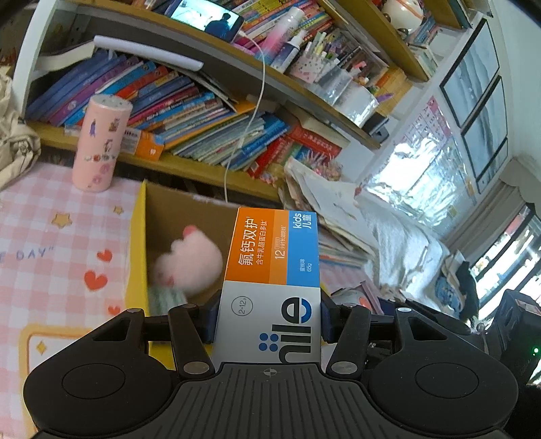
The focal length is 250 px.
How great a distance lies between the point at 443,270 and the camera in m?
2.331

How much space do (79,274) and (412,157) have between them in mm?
1567

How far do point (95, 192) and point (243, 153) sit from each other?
38.8 centimetres

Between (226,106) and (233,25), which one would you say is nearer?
(233,25)

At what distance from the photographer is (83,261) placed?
271mm

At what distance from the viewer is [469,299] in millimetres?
2189

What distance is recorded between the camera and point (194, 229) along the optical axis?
32.7cm

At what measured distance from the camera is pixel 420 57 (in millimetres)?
503

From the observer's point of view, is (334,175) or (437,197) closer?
(334,175)

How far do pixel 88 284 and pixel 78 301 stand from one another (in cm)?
2.9

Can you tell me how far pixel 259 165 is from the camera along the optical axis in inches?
26.94

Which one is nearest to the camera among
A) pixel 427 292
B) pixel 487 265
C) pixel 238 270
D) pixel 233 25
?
pixel 238 270

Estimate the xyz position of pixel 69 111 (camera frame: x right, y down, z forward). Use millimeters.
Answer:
(-425, -257, 357)

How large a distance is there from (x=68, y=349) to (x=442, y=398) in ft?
0.345

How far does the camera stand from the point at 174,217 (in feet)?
1.090

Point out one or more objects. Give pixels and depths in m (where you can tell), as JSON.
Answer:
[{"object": "open cardboard box", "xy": [138, 236], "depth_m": 0.232}, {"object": "pink checked cloth", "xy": [50, 243]}, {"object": "pink plush toy", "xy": [189, 263], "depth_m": 0.298}, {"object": "toothpaste box", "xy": [274, 270], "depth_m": 0.131}, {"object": "pink cylinder", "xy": [100, 142], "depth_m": 0.316}]

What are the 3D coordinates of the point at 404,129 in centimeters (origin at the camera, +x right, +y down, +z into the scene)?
(41.7, -32.6, 66.5)

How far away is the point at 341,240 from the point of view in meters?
0.609
